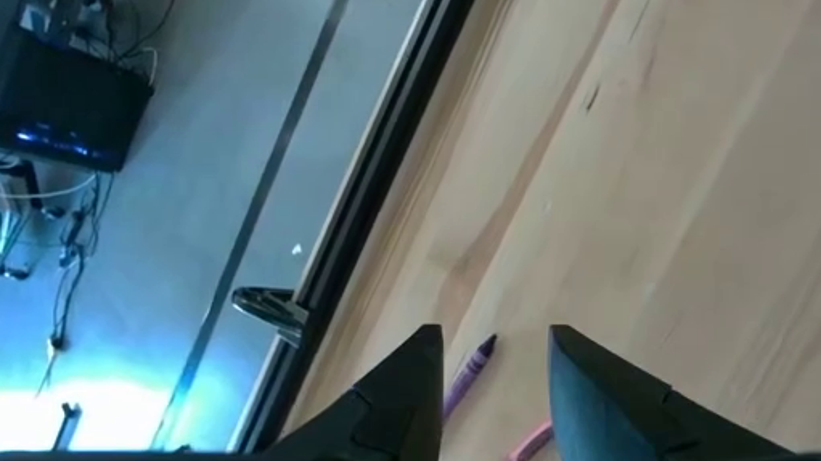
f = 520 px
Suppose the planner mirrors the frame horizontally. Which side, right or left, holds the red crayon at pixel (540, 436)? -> left
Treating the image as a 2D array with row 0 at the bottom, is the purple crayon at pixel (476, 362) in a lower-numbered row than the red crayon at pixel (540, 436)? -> no
